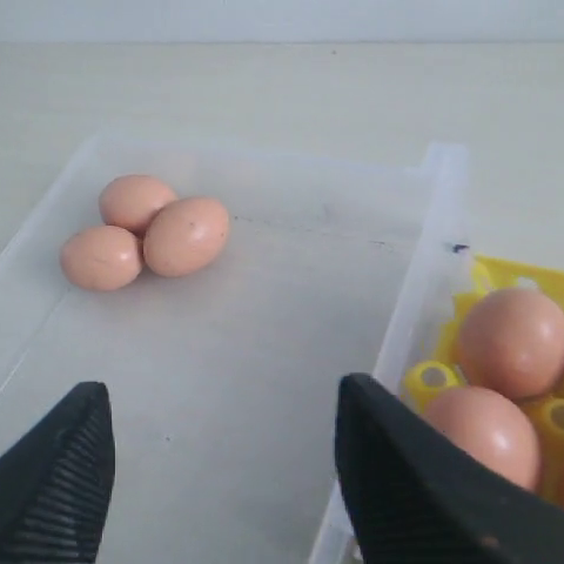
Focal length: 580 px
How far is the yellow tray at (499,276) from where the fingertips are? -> Looks like 20.4 cm.
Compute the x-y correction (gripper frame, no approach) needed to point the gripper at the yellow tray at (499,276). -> It's 13.4 cm right and 3.0 cm down in the gripper's frame.
